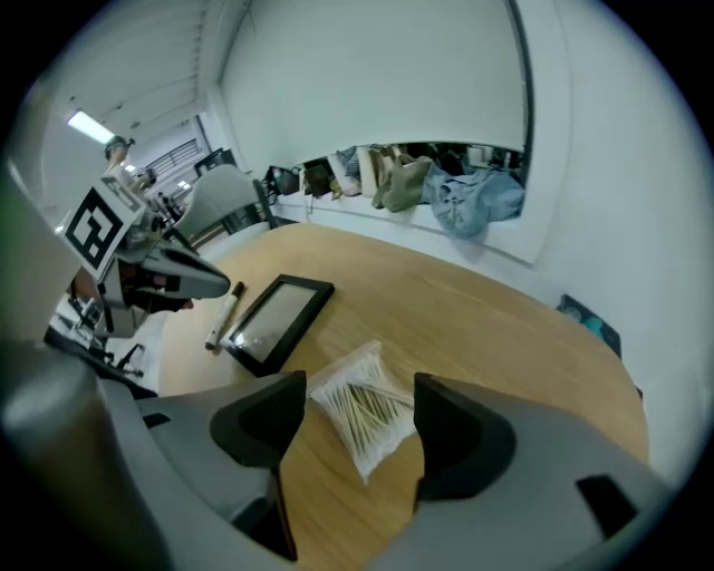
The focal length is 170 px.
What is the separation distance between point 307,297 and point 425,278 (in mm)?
169

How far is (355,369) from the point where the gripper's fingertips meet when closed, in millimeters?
51

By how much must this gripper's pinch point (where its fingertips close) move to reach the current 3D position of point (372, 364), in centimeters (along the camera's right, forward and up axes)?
(2.0, 4.7, -1.8)

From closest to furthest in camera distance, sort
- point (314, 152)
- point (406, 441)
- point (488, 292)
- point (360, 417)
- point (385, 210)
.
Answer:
point (406, 441)
point (360, 417)
point (488, 292)
point (385, 210)
point (314, 152)

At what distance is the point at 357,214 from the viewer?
94.0 centimetres

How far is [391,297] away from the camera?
0.708ft

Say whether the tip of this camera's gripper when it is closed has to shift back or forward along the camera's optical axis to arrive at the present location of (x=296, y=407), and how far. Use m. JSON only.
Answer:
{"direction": "back", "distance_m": 0.032}

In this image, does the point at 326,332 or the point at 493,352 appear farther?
the point at 326,332

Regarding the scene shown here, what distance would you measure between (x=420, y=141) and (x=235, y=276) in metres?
0.89

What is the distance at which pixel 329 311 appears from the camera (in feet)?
0.71

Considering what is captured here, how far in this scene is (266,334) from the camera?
198mm

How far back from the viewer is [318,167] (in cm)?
98.5

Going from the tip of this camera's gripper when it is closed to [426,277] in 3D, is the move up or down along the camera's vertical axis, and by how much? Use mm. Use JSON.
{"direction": "up", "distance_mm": 71}

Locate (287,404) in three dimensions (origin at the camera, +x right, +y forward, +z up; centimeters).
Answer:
(-3.4, 6.8, -5.4)

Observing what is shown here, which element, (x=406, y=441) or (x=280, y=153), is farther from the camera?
(x=280, y=153)

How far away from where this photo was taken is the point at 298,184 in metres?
1.43

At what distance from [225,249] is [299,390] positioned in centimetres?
67.7

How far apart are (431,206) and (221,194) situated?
1031 mm

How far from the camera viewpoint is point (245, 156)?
6.795ft

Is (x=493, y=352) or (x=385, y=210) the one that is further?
(x=385, y=210)

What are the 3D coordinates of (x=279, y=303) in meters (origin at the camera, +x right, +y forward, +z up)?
(-0.115, 0.233, -0.020)

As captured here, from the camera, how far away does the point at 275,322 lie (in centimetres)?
20.9

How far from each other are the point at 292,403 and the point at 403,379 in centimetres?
10.5

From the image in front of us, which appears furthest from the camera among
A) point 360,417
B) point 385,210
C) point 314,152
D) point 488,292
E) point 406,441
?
point 314,152

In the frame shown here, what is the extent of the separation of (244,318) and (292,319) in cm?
8.8

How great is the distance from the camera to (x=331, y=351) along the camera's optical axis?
0.575 feet

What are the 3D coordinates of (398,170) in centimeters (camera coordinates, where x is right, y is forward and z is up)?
(15.5, 55.9, 46.1)
